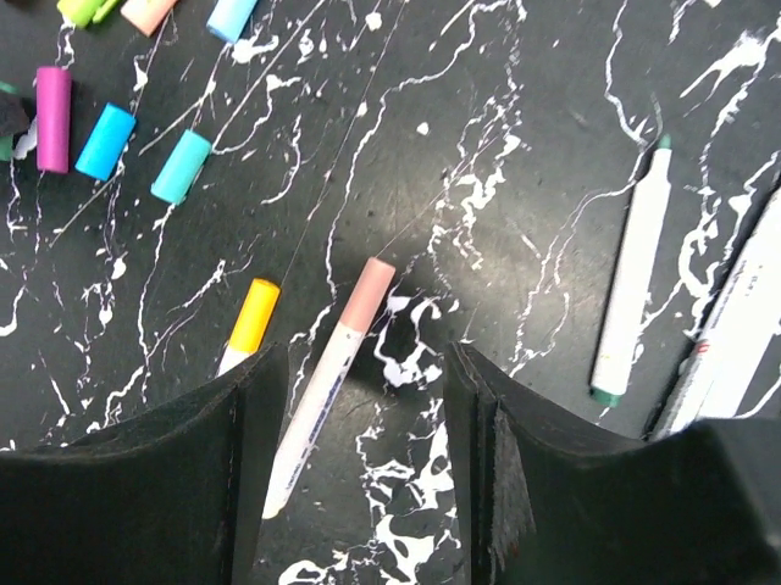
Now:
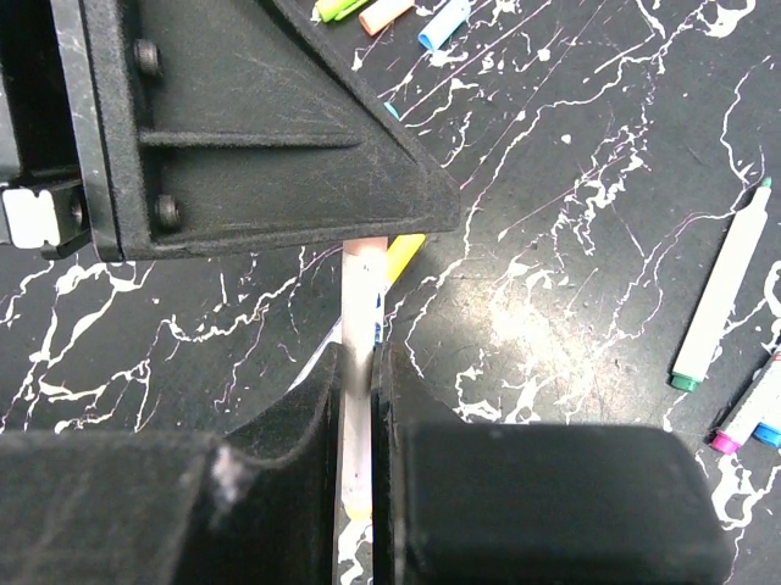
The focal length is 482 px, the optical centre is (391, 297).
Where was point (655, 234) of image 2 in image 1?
[549, 228]
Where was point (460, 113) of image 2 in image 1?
[287, 121]
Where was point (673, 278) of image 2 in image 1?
[576, 276]
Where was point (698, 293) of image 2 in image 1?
[607, 287]
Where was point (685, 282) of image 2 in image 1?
[591, 278]
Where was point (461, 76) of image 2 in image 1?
[277, 70]
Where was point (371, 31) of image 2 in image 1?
[146, 28]
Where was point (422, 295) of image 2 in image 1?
[295, 356]
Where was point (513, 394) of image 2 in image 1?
[422, 445]
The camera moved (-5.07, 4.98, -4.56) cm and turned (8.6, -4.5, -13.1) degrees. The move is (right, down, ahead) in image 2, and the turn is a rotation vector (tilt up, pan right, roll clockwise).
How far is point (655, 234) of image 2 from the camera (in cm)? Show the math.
In image 1: (549, 228)
Lens distortion: small
Corrected for the turn = (549, 228) rotated by (-8.6, 4.5, 13.1) degrees = (595, 342)
Disparity in y = 342 − 234 = 108 px
Pixels from centre = 342 − 297 = 45 px
Depth = (focal length × move down − pixels from centre × move ahead) / disparity = (482 × 4.98 − 45 × (-4.56)) / 108 = (2400.36 − (-205.2)) / 108 = 2605.56 / 108 = 24.1 cm
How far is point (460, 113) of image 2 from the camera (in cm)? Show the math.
In image 1: (287, 121)
Lens distortion: small
Corrected for the turn = (287, 121) rotated by (-8.6, 4.5, 13.1) degrees = (362, 187)
Disparity in x = 362 − 460 = -98 px
Pixels from centre = 362 − 391 = -29 px
Depth = (focal length × move right − pixels from centre × move ahead) / disparity = (482 × (-5.07) − (-29) × (-4.56)) / (-98) = (-2443.74 − 132.24) / (-98) = -2575.98 / (-98) = 26.3 cm
